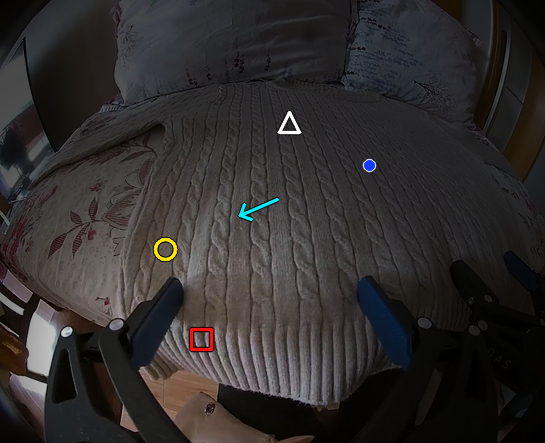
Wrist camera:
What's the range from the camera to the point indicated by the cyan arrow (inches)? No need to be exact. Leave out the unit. 5
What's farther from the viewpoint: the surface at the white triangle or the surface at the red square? surface at the white triangle
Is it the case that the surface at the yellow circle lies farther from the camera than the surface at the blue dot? nope
